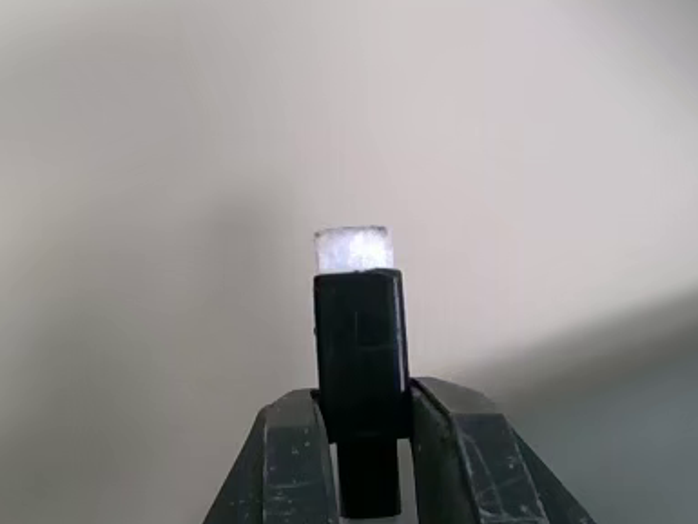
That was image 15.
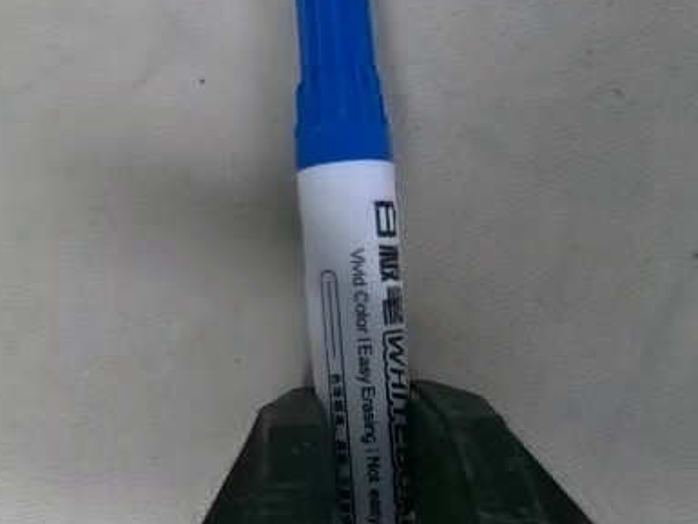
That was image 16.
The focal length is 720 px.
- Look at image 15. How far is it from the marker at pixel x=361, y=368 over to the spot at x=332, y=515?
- approximately 3.3 centimetres
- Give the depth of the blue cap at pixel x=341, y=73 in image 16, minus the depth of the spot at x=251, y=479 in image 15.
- 2.7 centimetres
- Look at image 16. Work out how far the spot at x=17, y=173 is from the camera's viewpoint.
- approximately 10.5 centimetres
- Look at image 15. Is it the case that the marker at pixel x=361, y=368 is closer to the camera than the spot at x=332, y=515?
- no
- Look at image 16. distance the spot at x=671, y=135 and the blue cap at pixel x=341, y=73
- approximately 5.0 centimetres
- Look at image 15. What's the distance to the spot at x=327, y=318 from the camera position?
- approximately 10.1 centimetres
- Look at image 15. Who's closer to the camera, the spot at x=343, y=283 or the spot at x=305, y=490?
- the spot at x=305, y=490
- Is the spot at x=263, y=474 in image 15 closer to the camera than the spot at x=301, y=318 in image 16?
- yes
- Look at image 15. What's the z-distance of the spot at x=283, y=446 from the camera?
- approximately 7.9 centimetres
